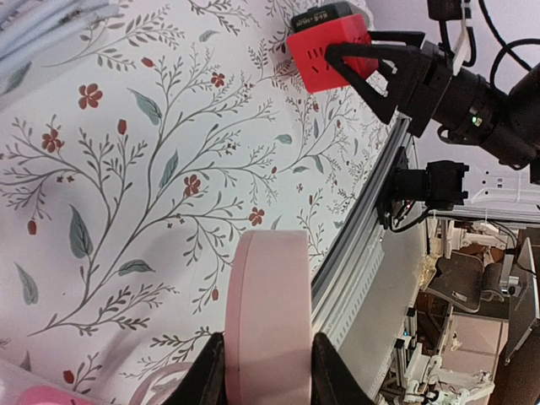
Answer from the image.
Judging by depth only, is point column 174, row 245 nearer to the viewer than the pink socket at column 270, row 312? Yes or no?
No.
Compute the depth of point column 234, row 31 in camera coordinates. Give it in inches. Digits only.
8.9
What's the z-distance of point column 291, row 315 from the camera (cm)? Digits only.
8.5
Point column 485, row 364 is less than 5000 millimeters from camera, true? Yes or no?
Yes.
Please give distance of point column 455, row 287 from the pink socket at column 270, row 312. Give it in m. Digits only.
1.771
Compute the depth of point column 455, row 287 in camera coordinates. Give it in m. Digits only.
1.386
